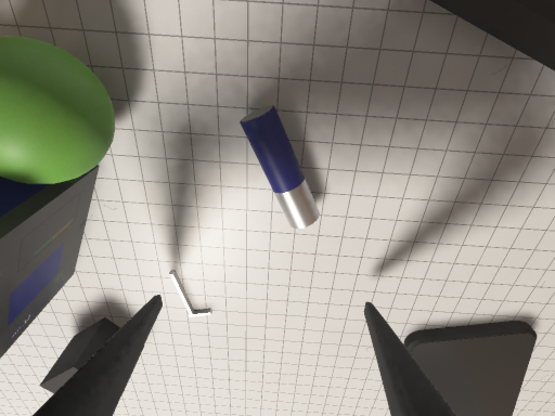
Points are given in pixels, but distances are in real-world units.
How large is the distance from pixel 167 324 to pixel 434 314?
0.16 meters

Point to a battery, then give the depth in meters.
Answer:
(281, 166), 0.118 meters

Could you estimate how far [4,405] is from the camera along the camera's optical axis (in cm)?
24.7

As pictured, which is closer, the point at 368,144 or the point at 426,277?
the point at 368,144

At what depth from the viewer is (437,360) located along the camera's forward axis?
183 millimetres

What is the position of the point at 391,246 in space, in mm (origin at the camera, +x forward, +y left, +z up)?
(152, -56, -19)

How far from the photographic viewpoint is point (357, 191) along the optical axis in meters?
0.14

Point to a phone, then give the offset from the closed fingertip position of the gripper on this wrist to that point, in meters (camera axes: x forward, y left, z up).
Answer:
[476, 364], offset (0.029, -0.125, -0.045)

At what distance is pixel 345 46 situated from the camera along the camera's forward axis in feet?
0.36

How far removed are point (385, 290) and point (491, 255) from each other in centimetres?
5.4

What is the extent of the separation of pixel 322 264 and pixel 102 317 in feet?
0.45

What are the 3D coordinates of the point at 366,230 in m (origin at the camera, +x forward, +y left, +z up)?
(0.148, -0.043, -0.011)

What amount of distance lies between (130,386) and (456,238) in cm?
23.7

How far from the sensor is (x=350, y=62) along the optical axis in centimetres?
11.1

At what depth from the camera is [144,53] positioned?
0.369 feet

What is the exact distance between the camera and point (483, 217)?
0.465 feet

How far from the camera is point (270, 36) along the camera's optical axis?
0.11m

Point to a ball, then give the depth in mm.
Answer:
(50, 114), 87 mm

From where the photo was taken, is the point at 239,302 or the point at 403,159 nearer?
the point at 403,159

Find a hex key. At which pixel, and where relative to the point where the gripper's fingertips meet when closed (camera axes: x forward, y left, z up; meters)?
[185, 298], offset (0.017, 0.043, -0.003)

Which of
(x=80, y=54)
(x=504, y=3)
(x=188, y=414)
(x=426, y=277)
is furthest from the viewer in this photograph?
(x=188, y=414)
